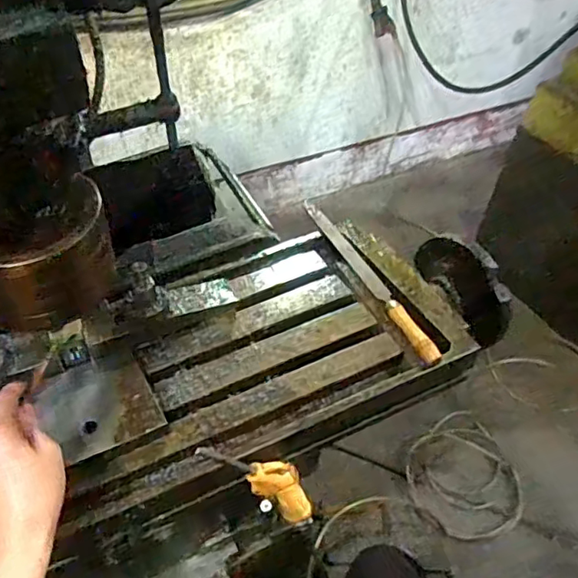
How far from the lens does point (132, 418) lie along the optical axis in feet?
1.70

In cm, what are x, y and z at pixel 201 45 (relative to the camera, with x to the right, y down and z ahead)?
(-25.2, -68.9, 163.6)

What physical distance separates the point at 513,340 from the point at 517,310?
98 millimetres

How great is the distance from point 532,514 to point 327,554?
552 millimetres

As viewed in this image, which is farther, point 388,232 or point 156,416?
point 388,232

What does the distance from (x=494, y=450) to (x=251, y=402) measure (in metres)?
1.12

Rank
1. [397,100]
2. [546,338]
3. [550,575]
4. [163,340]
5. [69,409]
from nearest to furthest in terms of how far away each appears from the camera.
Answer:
[69,409] < [163,340] < [550,575] < [546,338] < [397,100]

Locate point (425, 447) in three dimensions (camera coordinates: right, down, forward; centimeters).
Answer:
(33.8, 39.8, 148.1)

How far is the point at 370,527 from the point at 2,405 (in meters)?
1.00

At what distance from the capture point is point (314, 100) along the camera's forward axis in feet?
6.50

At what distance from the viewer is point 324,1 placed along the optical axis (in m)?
1.73

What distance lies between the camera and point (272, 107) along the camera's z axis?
6.255 feet

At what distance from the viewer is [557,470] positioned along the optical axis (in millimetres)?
1637

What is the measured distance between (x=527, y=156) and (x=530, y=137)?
6.1 cm

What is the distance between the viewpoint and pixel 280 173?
82.80 inches

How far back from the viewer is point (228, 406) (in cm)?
55.6

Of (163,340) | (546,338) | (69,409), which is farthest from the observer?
(546,338)

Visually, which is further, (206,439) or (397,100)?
(397,100)

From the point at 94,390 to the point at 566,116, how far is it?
147.3 centimetres

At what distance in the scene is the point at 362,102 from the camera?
208.6 centimetres

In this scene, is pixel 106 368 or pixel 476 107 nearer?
pixel 106 368

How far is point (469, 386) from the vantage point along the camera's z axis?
167.2 cm

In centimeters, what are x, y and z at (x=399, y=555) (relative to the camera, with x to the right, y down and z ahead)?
(13.1, 32.2, 70.4)
